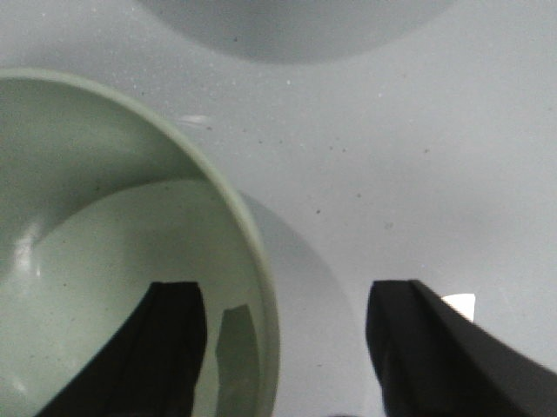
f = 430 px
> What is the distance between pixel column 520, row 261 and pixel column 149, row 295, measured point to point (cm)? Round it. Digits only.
13
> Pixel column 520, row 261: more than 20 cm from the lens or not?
No.
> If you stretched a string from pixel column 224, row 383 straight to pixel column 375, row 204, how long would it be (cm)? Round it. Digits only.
9
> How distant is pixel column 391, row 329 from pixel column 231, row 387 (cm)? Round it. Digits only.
10
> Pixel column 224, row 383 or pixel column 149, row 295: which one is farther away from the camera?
pixel column 224, row 383
